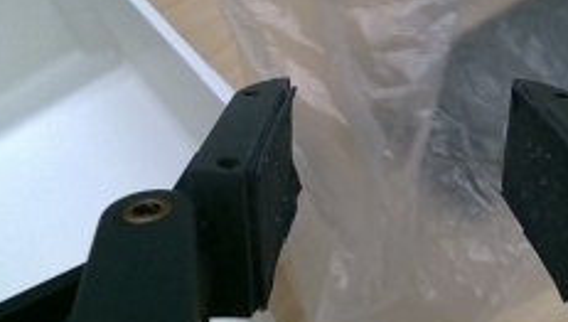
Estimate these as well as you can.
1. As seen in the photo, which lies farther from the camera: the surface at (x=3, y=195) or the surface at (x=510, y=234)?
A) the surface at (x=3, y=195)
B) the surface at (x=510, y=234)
A)
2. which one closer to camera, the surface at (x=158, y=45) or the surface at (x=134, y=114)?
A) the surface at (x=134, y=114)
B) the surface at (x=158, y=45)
B)
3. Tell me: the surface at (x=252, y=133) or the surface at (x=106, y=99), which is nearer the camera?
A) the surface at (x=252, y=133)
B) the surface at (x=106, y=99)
A)
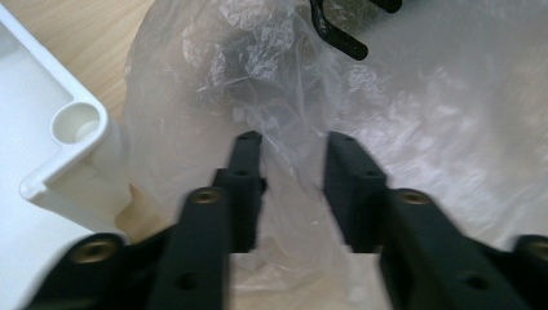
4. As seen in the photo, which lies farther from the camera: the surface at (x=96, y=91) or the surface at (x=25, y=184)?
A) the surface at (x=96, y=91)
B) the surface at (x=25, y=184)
A)
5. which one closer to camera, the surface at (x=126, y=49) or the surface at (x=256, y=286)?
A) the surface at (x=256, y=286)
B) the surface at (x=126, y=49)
A)
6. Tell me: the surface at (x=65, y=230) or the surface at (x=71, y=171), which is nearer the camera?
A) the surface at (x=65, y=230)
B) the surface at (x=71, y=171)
B)
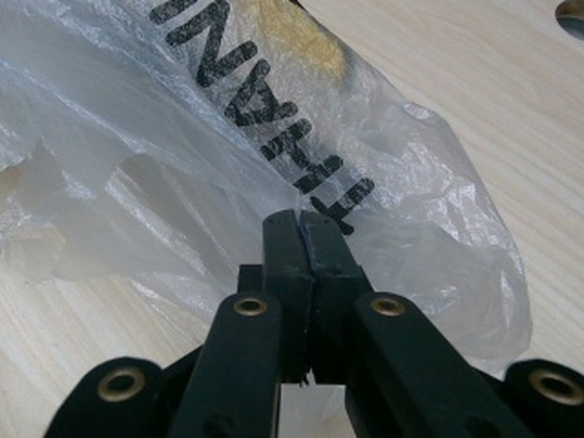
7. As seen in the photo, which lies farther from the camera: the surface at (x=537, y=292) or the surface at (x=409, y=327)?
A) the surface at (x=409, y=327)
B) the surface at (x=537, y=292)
B)
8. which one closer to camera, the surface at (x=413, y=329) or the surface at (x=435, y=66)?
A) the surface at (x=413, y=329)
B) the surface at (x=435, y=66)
A)
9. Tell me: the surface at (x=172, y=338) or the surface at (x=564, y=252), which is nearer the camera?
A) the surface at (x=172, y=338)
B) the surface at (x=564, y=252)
A)
